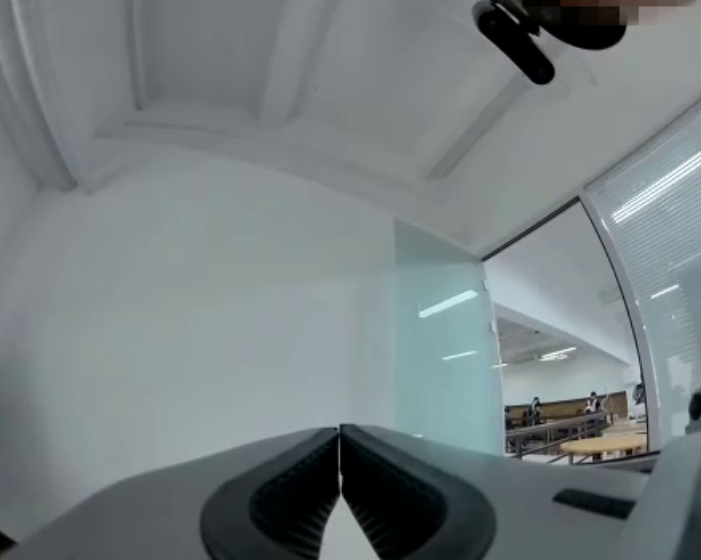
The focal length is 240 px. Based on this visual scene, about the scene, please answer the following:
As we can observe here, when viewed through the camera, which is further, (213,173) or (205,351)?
(213,173)

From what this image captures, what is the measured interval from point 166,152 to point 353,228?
3.176ft

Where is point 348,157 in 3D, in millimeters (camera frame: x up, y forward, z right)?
(769, 1450, -4)

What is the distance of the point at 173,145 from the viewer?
947 millimetres

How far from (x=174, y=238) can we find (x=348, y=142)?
1.217m

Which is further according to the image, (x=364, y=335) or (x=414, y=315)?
(x=414, y=315)

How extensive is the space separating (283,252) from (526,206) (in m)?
1.629

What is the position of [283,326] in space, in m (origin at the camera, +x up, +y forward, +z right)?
(-0.159, 0.808, -0.234)

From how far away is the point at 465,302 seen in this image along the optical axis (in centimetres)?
120.7

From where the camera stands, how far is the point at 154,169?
0.857 meters

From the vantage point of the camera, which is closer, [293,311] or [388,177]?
[293,311]

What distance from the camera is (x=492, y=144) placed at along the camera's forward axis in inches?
68.58

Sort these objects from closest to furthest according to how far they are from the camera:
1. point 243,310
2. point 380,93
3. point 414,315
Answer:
point 243,310 < point 414,315 < point 380,93

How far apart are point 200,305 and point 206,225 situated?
1.071 ft

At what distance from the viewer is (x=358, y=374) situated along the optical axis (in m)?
0.837

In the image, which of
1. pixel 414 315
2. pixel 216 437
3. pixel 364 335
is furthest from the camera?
pixel 414 315

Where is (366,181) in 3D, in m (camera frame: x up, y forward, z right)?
(0.597, 1.425, 0.098)

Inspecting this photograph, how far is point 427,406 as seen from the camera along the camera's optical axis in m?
0.891

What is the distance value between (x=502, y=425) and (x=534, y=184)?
1.575 meters

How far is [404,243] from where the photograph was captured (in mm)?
1185

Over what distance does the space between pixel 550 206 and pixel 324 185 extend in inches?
50.11

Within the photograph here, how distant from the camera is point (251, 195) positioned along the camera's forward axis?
38.40 inches

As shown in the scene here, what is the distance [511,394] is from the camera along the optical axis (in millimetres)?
4413
